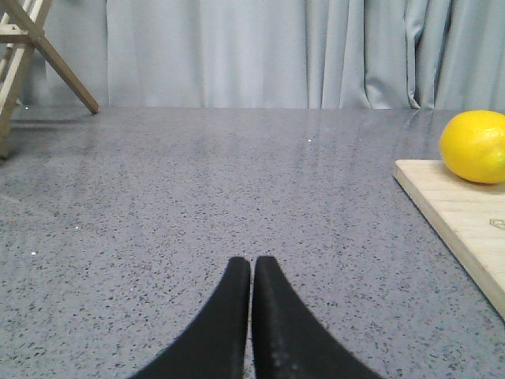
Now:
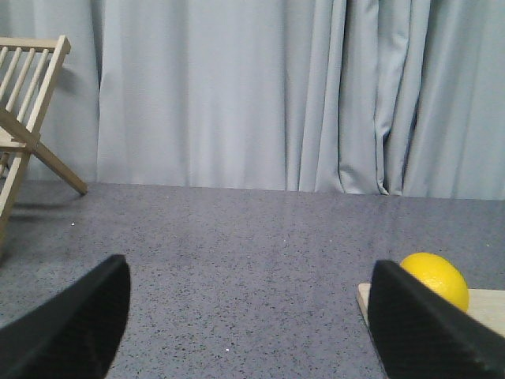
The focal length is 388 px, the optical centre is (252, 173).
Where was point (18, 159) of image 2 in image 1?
[20, 50]
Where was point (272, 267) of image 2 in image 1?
[297, 158]
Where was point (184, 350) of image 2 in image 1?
[204, 214]
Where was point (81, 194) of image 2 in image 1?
[93, 113]
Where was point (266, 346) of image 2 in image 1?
[295, 210]
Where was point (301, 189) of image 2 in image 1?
[324, 107]
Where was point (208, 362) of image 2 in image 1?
[232, 222]
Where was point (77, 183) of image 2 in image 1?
[87, 97]
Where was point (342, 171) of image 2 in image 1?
[368, 85]
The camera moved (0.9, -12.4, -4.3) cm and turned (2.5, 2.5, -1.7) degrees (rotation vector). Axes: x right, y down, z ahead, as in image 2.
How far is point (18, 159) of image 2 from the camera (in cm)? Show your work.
Same point in image 1: (20, 50)
Lens distortion: small
Without the rotation = (20, 50) rotated by (-2.5, -2.5, 1.7) degrees = (3, 58)
Disparity in y = 58 - 159 = -101 px
Pixels from centre = 58 - 173 = -115 px
Depth = (focal length * move down - pixels from centre * move ahead) / disparity = (388 * (-12.4) - (-115) * (-4.3)) / (-101) = (-4811.2 - 494.5) / (-101) = -5305.7 / (-101) = 52.5 cm
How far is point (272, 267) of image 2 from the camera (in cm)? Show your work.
Same point in image 1: (297, 158)
Lens distortion: small
Without the rotation = (297, 158) rotated by (-2.5, -2.5, 1.7) degrees = (280, 176)
Disparity in y = 176 - 267 = -91 px
Pixels from centre = 176 - 173 = 3 px
Depth = (focal length * move down - pixels from centre * move ahead) / disparity = (388 * (-12.4) - 3 * (-4.3)) / (-91) = (-4811.2 - (-12.9)) / (-91) = -4798.3 / (-91) = 52.7 cm
